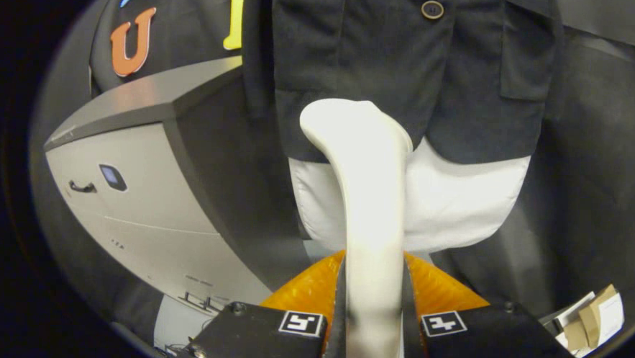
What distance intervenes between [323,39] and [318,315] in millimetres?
241

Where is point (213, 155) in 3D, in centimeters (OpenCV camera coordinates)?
(-10.6, -2.3, 21.5)

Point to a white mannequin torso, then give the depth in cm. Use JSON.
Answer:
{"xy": [459, 201], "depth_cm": 26.4}

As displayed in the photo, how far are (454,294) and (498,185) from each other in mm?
242

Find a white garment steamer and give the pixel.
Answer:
(365, 186)

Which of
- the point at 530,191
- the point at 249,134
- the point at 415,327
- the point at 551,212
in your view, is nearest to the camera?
the point at 415,327

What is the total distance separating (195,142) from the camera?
181 millimetres

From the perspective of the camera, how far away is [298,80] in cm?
22.1

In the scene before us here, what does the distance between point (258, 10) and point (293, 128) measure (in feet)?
0.585

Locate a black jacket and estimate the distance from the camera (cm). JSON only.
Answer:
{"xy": [408, 34], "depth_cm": 16.9}

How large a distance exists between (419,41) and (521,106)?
0.148 metres

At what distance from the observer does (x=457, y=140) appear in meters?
0.219

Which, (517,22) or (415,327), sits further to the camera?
(517,22)

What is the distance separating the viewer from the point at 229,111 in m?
0.234

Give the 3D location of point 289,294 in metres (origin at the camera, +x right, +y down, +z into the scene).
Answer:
(-0.017, 0.063, 0.097)

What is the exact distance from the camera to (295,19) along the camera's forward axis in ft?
0.580

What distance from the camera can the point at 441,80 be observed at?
197 millimetres

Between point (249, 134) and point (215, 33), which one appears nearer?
point (249, 134)

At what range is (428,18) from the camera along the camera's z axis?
0.491 ft

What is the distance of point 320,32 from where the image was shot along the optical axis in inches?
7.20
